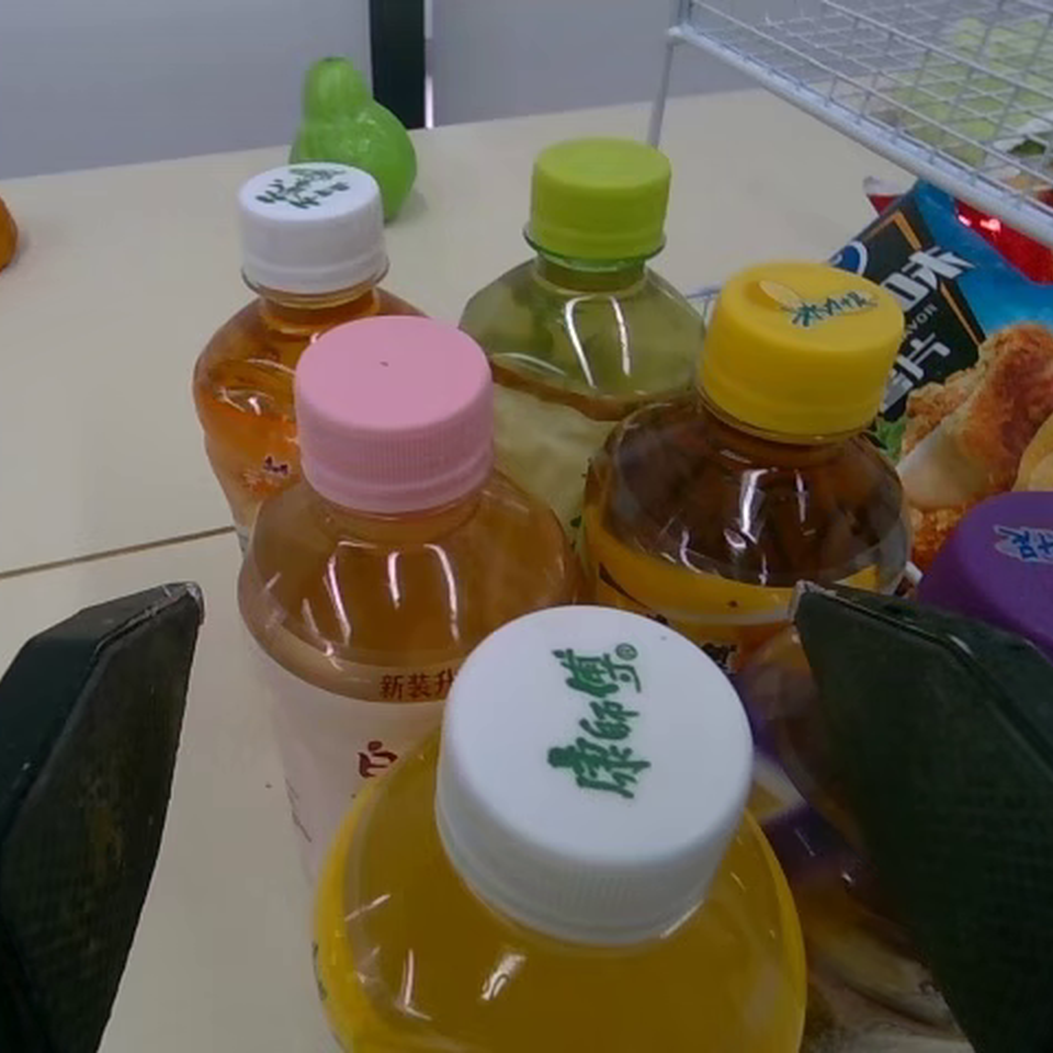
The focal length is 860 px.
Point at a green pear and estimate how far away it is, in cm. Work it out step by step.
Location: (347, 130)
Endpoints: (304, 101), (415, 167)
Size in pixels = sqrt((415 - 304)^2 + (167 - 101)^2) = 129 px
Actual size: about 7.3 cm
Depth = focal length * actual size / size in pixels = 860 * 7.3 / 129 = 48.7 cm
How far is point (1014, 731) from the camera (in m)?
0.07
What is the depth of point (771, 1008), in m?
0.09
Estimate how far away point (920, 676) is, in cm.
7.8
